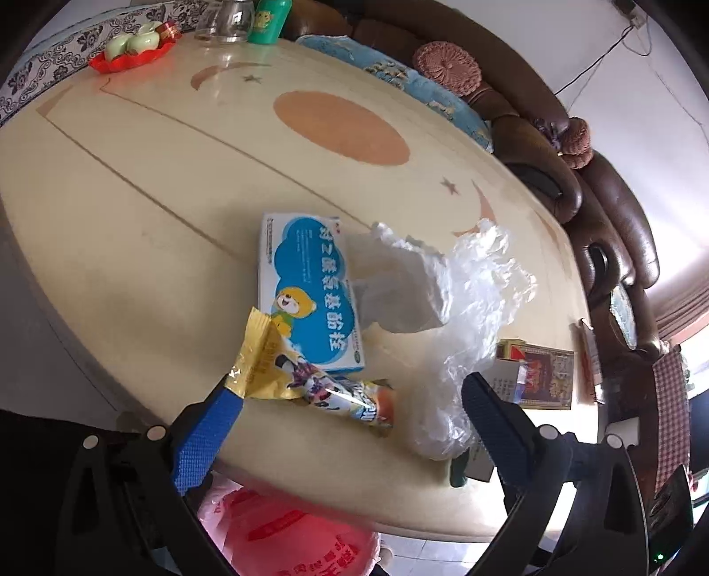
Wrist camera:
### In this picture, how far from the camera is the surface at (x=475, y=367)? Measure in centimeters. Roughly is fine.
About 16 centimetres.

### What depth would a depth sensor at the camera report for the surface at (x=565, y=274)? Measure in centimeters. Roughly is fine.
About 46 centimetres.

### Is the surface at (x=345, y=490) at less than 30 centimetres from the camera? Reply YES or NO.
YES.

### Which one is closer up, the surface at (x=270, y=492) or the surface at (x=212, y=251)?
The surface at (x=270, y=492).

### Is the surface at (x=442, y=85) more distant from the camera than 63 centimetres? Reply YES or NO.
YES.

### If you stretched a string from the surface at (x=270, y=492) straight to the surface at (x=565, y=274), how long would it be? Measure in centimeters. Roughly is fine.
About 64 centimetres.

